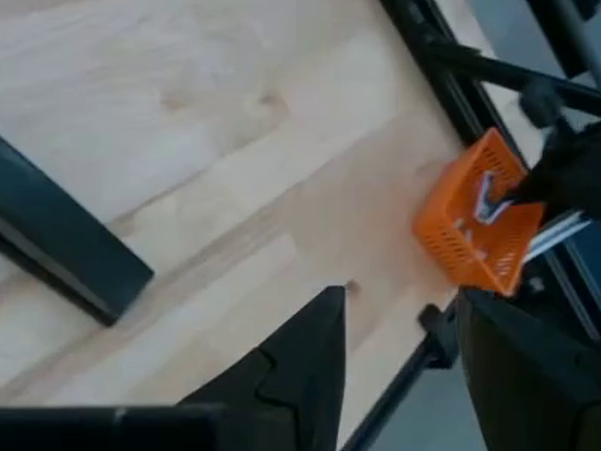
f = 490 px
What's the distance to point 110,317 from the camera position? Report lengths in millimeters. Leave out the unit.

307

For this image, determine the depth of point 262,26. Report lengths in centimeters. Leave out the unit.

43.8

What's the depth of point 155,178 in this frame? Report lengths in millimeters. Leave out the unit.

349

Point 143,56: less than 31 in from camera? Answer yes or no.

yes

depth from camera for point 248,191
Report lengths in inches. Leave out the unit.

15.2

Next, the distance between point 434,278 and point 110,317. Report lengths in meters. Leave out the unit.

0.303

